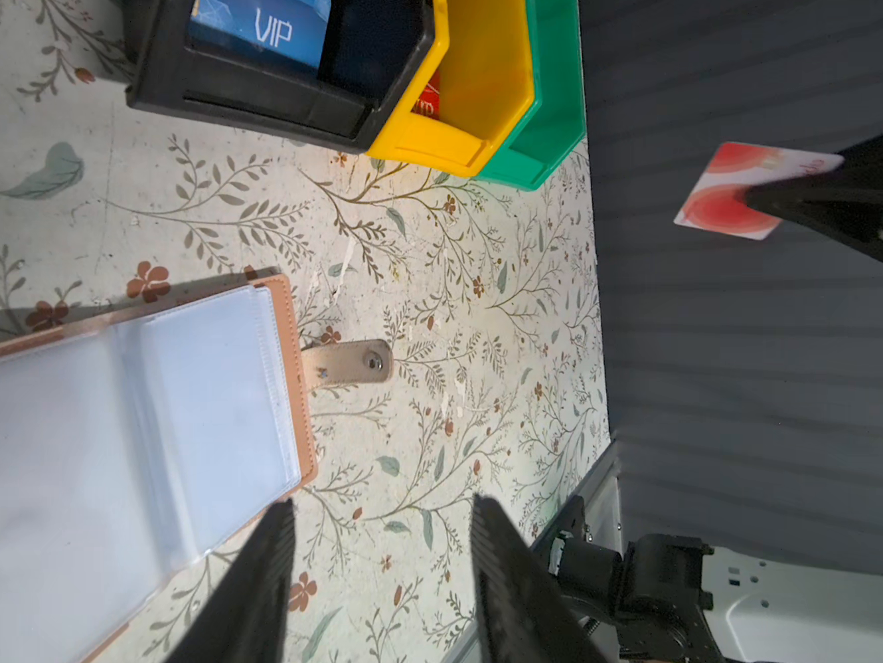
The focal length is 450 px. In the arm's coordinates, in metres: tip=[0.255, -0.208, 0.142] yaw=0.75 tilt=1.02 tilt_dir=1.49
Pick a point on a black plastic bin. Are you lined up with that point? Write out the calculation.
Black plastic bin: pixel (196, 79)
Where the gripper would land if lowered straight down: (137, 440)
Gap right in the image ≈ -0.005 m (measured in the arm's xy plane; from this camera angle, the point appears right of the landing spot)
Gap up in the image ≈ 0.121 m
Image right, in the arm's axes = (cos(yaw), sin(yaw)) = (cos(0.75), sin(0.75)) = (0.732, 0.682)
Image up, in the arm's axes = (-sin(yaw), cos(yaw)) = (-0.682, 0.732)
Move = gap right · image right + gap up · image up = -0.005 · (0.732, 0.682) + 0.121 · (-0.682, 0.732) = (-0.086, 0.085) m
Target = tip + move = (0.255, -0.208) + (-0.086, 0.085) = (0.169, -0.123) m
Distance to move = √((-0.086)² + 0.085²) = 0.121 m
Lined up (within 0.02 m)? 0.121 ≥ 0.02, so no
